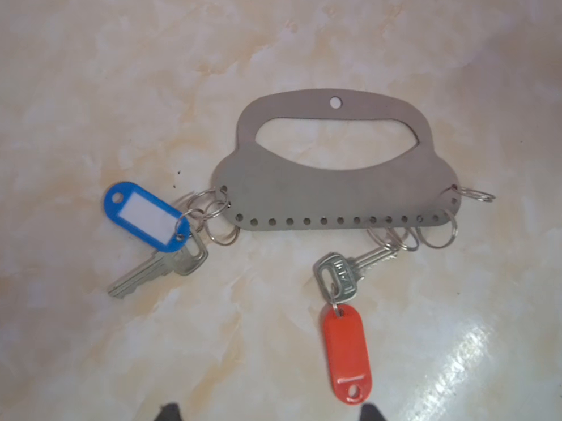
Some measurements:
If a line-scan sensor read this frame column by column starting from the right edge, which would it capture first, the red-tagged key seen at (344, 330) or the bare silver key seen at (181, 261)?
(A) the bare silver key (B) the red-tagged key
B
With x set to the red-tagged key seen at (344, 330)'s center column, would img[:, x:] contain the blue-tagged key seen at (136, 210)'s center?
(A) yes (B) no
B
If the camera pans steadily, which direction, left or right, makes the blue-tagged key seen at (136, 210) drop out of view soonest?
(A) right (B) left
A
